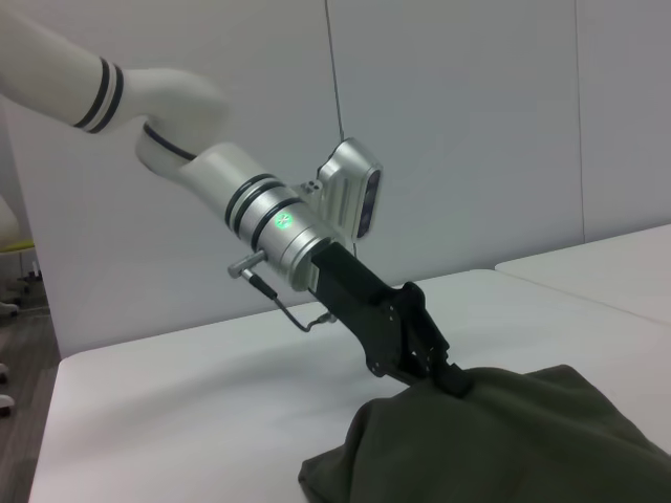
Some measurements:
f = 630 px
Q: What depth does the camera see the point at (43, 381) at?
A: 277.5 cm.
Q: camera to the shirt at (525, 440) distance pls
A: 41.0 cm.
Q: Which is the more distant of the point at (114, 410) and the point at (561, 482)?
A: The point at (114, 410).
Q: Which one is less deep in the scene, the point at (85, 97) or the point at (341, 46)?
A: The point at (85, 97).
